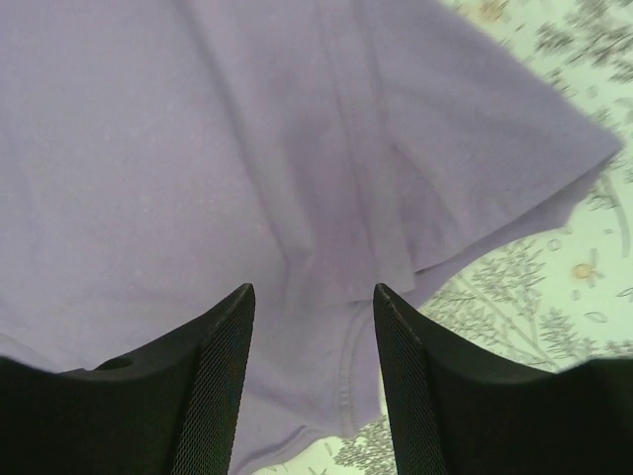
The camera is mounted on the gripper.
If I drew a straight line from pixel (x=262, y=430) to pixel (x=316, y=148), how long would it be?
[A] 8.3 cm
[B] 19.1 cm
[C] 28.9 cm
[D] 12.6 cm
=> B
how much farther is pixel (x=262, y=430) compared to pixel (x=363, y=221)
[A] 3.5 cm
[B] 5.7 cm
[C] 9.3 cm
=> A
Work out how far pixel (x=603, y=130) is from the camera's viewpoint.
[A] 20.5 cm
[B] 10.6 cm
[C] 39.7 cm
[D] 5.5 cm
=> A
